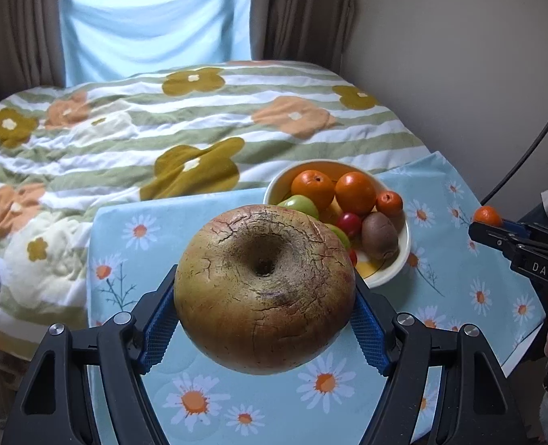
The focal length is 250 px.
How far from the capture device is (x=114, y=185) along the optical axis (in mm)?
553

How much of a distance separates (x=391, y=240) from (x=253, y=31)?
1360mm

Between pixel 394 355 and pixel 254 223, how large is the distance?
6.7cm

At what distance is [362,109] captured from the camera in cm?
88.2

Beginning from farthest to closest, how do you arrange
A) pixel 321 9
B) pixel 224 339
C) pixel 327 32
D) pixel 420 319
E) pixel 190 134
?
pixel 327 32 > pixel 321 9 > pixel 190 134 > pixel 420 319 > pixel 224 339

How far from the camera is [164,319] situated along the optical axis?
0.081 meters

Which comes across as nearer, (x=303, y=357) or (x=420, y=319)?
(x=303, y=357)

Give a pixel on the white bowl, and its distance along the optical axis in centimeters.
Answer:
[402,256], 27.7 centimeters

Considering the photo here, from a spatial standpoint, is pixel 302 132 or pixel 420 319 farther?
pixel 302 132

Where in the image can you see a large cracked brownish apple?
[265, 290]

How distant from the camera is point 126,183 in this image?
0.564 meters

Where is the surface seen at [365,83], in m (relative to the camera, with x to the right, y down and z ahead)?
(0.516, -0.753, 1.150)

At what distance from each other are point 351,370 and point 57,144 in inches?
40.44

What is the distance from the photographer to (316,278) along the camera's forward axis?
0.256 ft

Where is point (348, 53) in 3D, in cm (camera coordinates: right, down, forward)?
(44.8, -98.1, 116.8)

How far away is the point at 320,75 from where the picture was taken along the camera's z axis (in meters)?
1.079

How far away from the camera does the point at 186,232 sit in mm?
299

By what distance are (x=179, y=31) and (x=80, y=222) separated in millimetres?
1175

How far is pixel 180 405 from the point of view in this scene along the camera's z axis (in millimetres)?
183
